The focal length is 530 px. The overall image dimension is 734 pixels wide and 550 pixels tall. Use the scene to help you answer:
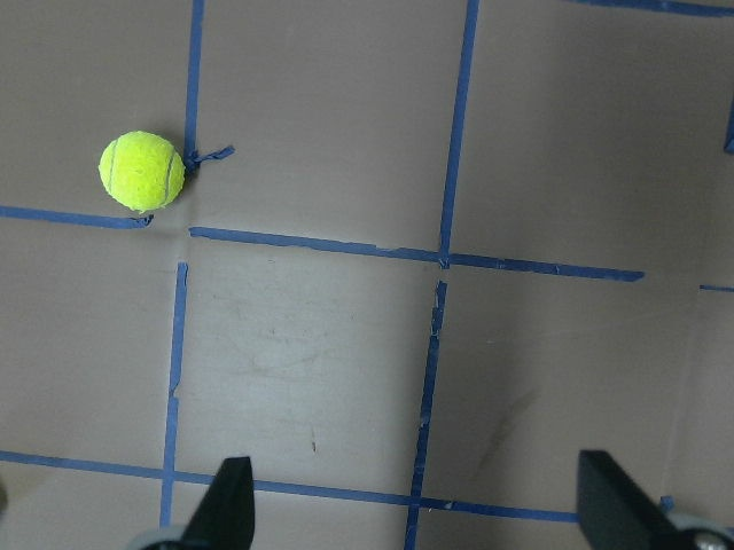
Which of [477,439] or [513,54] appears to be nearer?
[513,54]

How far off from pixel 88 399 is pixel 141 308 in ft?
0.344

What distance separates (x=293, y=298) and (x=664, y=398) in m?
0.363

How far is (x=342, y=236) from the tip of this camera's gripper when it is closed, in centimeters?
34.3

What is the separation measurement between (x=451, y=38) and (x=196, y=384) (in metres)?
0.395

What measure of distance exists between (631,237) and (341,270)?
0.267 metres

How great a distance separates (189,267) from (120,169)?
11.0cm

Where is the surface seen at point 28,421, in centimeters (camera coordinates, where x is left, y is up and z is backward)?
(33.4, -14.3, -51.3)

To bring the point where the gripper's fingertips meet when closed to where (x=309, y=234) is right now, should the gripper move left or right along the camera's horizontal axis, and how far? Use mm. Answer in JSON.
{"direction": "left", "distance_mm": 70}

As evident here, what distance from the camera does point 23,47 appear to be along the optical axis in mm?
472

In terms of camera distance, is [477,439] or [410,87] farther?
[477,439]

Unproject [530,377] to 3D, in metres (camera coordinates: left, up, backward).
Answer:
(-0.149, -0.098, -0.500)

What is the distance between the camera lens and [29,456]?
518mm

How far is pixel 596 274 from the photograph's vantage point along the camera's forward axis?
1.602ft

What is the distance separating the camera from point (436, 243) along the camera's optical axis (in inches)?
19.19

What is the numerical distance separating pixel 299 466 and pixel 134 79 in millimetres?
391

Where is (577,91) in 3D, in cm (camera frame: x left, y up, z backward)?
(-18.2, 16.2, -47.0)

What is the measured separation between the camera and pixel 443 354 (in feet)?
1.637

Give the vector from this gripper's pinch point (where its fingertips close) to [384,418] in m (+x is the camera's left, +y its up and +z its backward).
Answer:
(0.000, -0.080, -0.346)

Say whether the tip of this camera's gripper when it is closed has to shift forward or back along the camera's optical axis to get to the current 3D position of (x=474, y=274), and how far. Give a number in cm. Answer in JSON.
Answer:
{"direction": "forward", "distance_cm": 33.0}

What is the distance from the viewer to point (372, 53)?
0.469 metres

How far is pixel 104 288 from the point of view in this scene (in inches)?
19.56

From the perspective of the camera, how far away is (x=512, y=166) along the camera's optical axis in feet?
1.570

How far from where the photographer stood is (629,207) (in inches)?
18.94
